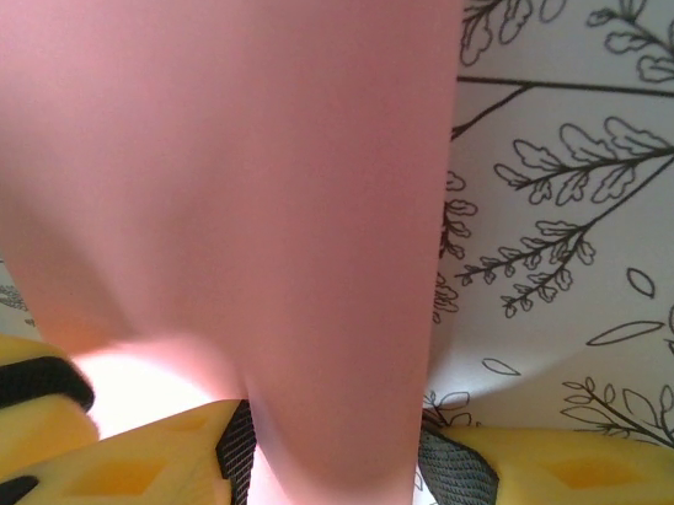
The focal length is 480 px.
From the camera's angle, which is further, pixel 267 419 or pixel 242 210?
pixel 267 419

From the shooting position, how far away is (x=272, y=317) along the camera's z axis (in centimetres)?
7.9

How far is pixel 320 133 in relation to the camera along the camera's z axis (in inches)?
2.30

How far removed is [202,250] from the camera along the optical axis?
0.260ft

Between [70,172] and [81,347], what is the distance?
0.048 m

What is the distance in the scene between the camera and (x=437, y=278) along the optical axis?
2.67 inches

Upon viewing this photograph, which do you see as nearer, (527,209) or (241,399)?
(527,209)

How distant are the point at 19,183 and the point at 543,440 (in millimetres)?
98

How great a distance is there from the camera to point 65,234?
0.293 ft

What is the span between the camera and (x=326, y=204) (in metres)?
0.063

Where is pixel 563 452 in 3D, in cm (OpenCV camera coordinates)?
(3.4, 3.0, 7.1)

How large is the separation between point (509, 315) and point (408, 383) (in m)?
0.021

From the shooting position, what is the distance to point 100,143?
0.243 ft

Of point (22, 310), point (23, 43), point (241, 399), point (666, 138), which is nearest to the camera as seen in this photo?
point (666, 138)

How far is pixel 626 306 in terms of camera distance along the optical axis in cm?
6.0

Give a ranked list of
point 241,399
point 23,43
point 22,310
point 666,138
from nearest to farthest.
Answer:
point 666,138 → point 23,43 → point 241,399 → point 22,310

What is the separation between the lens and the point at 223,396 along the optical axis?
0.100 metres

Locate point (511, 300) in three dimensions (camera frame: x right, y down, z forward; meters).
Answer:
(0.024, 0.007, 0.066)

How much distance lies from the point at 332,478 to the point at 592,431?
48 millimetres

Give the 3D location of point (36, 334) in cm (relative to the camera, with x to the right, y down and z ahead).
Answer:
(-7.1, 1.9, 11.6)

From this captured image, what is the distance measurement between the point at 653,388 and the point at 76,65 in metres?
0.093

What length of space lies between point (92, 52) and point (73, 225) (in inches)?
1.34

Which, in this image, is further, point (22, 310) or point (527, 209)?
point (22, 310)
